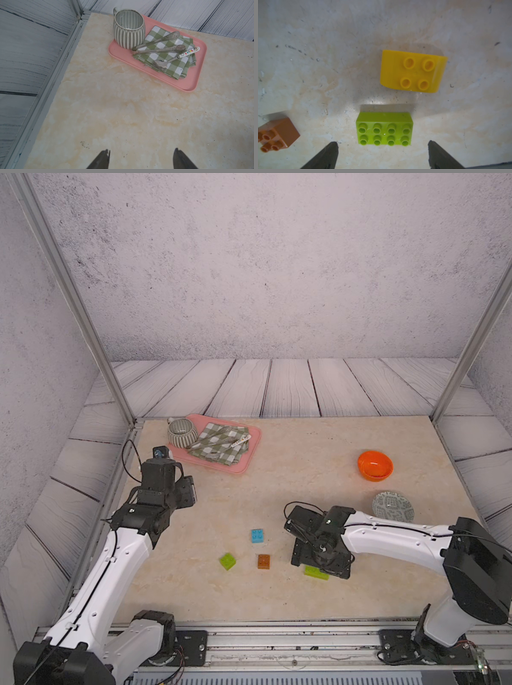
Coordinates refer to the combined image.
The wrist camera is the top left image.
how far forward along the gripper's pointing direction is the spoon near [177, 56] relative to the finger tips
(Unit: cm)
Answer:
29.7 cm.
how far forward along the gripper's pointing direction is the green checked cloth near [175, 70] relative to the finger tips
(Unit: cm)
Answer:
26.6 cm.
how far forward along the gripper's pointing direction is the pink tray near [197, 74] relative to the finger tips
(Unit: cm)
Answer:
27.4 cm.
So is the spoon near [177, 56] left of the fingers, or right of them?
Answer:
For the spoon near [177, 56], it's right.
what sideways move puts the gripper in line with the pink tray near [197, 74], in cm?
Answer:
From here, 19.3 cm right.
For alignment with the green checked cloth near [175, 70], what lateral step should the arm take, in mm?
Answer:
119 mm right, more or less.
